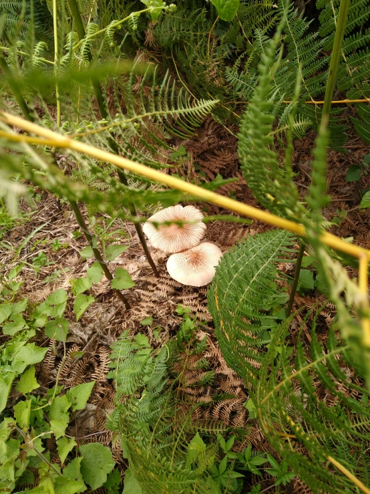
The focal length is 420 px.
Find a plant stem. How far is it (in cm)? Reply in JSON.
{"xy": [95, 250], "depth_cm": 57.3}
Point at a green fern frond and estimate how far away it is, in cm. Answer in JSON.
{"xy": [248, 298], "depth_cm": 49.1}
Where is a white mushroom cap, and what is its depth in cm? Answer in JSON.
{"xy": [175, 230], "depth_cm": 76.9}
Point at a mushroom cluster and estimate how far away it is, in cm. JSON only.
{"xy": [183, 244], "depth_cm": 75.3}
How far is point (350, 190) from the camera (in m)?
0.82
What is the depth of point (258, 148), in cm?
26.4
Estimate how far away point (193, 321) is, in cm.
67.9
